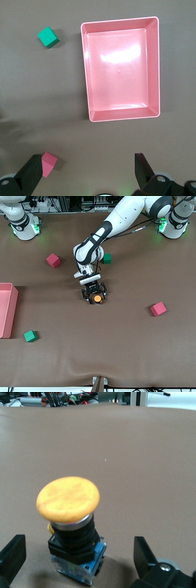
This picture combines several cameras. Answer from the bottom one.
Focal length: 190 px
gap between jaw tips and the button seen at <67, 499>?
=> About 0.078 m
